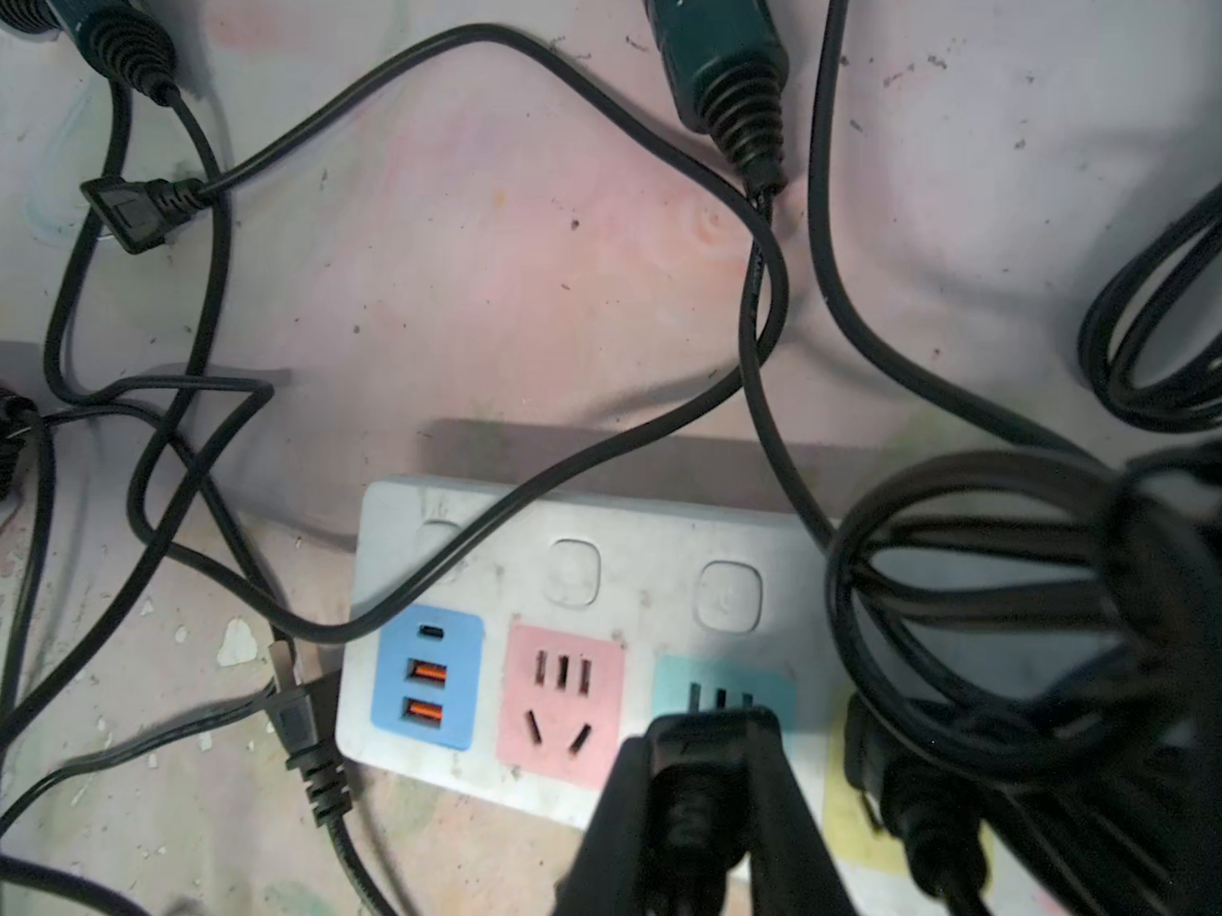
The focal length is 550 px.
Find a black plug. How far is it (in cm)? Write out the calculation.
Location: (151, 207)
Endpoints: (103, 221), (199, 180)
Size in pixels = √((199 - 103)² + (221 - 180)²) = 104 px
Actual size ≈ 4.2 cm
Depth = focal length · actual size / size in pixels = 550 · 4.2 / 104 = 22.2 cm
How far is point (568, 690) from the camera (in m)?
0.14
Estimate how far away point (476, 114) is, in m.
0.20
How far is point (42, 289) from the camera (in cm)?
26.9
